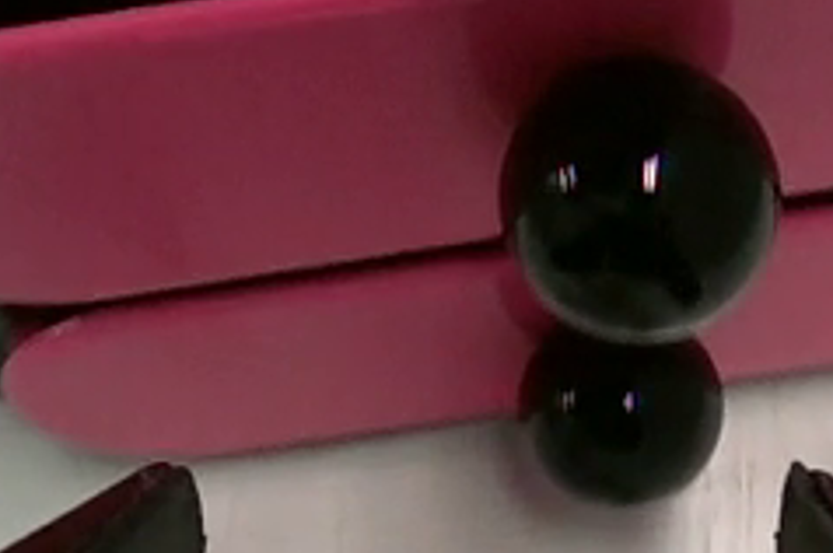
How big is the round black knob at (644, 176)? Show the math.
Physical size ≈ 3.0 cm
Endpoints: (644, 57), (644, 344)
Apparent size = 344 - 57 = 287 px
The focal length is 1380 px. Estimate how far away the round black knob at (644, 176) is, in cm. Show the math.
Depth = focal length · physical size / apparent size = 1380 · 3.0 / 287 = 14.4 cm
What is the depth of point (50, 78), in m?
0.138
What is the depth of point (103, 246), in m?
0.166
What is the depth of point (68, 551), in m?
0.114
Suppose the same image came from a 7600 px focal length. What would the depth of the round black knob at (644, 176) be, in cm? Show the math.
Depth = focal length · physical size / apparent size = 7600 · 3.0 / 287 = 79.4 cm
